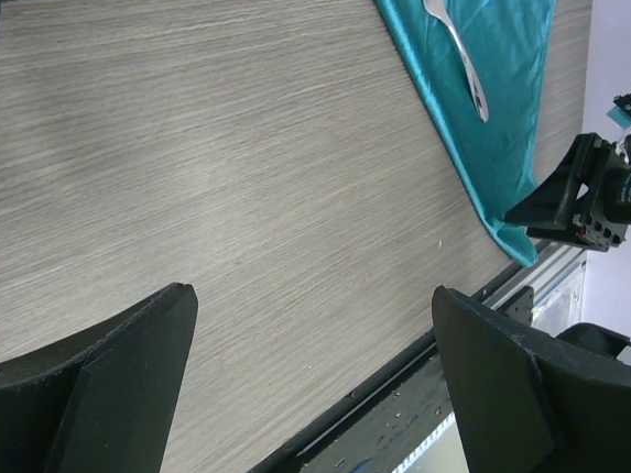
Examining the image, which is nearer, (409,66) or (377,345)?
(409,66)

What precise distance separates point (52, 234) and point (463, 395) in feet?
0.715

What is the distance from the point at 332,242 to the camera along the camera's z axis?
36.0cm

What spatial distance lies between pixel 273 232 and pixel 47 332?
15.3cm

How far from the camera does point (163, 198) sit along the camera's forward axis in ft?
0.864

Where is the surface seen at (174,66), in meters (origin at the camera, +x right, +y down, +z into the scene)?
(-0.081, -0.098, 0.251)

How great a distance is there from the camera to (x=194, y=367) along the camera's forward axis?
0.303 metres

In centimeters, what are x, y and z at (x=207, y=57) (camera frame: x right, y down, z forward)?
(-6.5, -10.8, 26.1)

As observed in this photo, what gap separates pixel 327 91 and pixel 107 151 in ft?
0.529

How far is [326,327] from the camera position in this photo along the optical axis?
1.241ft

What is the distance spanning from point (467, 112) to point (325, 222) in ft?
0.668

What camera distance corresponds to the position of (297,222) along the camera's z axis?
0.332m

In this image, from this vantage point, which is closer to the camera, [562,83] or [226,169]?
[226,169]

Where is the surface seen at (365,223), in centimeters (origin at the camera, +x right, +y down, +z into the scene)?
(4.4, -1.1, 38.0)

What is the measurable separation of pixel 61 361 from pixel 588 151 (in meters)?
0.482

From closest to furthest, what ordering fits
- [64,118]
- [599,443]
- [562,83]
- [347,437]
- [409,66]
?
1. [599,443]
2. [64,118]
3. [409,66]
4. [347,437]
5. [562,83]

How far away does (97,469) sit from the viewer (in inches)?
3.30

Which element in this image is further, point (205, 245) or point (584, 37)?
point (584, 37)

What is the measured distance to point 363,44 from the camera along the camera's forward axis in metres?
0.334

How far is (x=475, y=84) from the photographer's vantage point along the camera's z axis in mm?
429

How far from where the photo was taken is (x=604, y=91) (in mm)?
616

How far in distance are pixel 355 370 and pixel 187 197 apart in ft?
0.791

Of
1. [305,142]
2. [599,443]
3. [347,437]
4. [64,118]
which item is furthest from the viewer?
[347,437]
